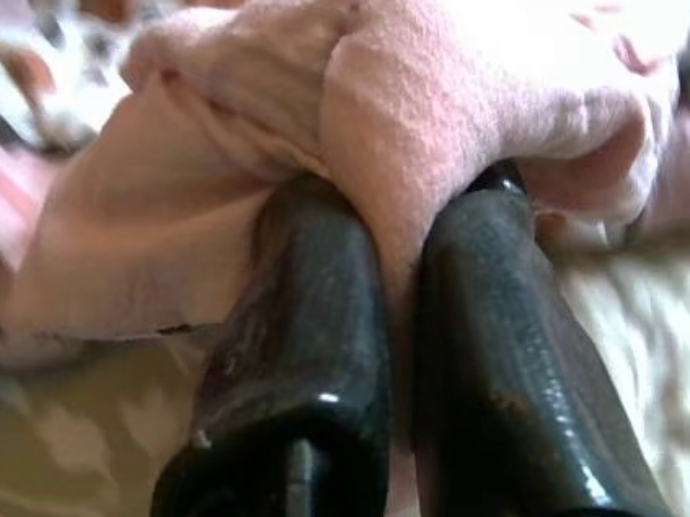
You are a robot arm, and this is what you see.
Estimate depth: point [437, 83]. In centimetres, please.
7.2 cm

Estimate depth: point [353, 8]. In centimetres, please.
7.8 cm

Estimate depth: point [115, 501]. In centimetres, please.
27.7 cm

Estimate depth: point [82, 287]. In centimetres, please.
11.9 cm

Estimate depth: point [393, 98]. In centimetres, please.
7.1 cm

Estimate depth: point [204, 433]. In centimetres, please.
7.1 cm

